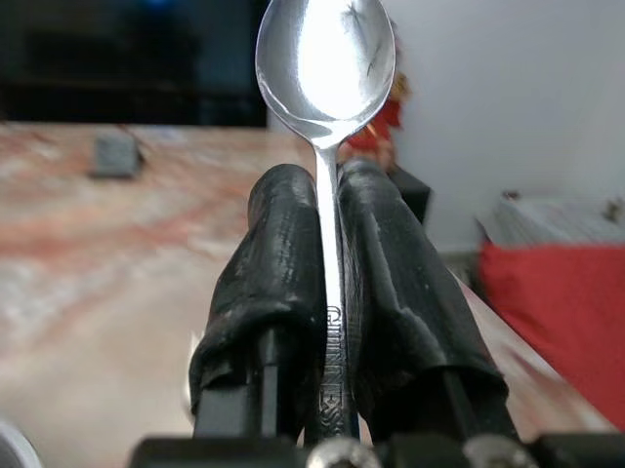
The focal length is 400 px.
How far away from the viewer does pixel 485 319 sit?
1.115 feet

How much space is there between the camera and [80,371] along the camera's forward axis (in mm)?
241

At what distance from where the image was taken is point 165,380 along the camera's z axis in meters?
0.244

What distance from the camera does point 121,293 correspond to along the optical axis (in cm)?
31.3

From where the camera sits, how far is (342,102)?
4.33 inches

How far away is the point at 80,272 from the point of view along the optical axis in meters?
0.332

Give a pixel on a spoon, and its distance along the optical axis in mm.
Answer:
(326, 63), 112 mm

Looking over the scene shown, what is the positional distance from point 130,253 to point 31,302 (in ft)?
0.298

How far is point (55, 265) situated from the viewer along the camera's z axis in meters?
0.336

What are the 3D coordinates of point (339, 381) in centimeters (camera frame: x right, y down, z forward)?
(0.5, 2.8, 7.3)

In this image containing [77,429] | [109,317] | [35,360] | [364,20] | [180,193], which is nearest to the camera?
[364,20]

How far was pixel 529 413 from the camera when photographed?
0.826 feet

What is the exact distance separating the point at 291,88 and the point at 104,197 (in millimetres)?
435

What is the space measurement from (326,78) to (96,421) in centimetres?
21.6

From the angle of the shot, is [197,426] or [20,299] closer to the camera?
[197,426]

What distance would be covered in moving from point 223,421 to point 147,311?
26.0 centimetres

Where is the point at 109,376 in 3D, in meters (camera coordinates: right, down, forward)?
(-0.125, 0.091, 0.241)

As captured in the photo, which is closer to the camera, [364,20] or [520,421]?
[364,20]
